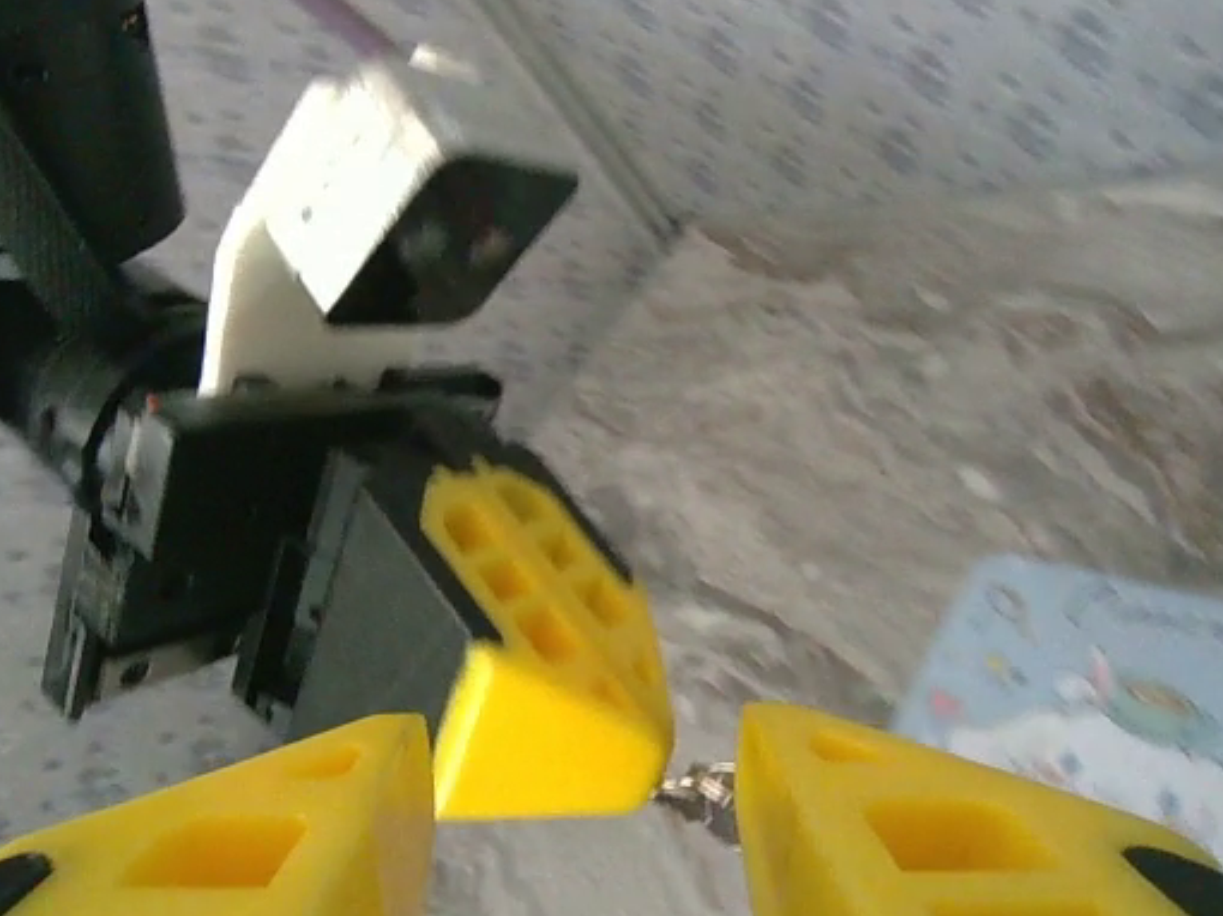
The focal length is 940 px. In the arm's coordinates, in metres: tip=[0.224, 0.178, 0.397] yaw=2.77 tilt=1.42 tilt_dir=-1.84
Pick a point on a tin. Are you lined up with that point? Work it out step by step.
Tin: pixel (1149, 665)
Going straight down, the gripper lands: below the image
Gap right in the image ≈ 0.057 m
Gap up in the image ≈ 0.175 m
Image right, in the arm's axes = (cos(yaw), sin(yaw)) = (cos(2.77), sin(2.77)) = (-0.932, 0.363)
Image up, in the arm's axes = (-sin(yaw), cos(yaw)) = (-0.363, -0.932)
Move = gap right * image right + gap up * image up = 0.057 * (-0.932, 0.363) + 0.175 * (-0.363, -0.932) = (-0.117, -0.142) m
Goal = tip + move = (0.224, 0.178) + (-0.117, -0.142) = (0.107, 0.036) m
Distance to move = sqrt((-0.117)^2 + (-0.142)^2) = 0.184 m
Lined up (within 0.02 m)? 0.184 >= 0.02, so no
